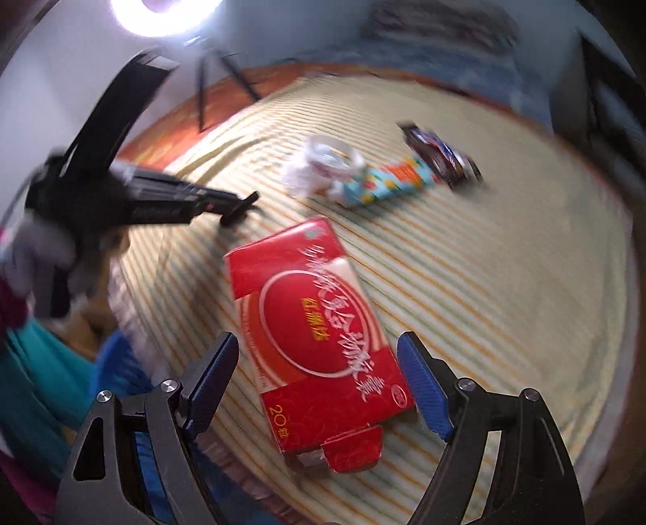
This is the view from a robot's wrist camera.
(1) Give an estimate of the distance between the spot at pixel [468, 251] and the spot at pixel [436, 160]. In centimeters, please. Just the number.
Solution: 9.0
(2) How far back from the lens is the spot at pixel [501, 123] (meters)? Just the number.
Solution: 0.231
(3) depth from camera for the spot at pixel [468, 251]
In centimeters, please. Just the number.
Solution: 16.1
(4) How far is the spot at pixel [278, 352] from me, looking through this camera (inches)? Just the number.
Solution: 5.1
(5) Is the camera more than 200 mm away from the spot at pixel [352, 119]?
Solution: yes
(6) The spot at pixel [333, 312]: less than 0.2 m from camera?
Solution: yes
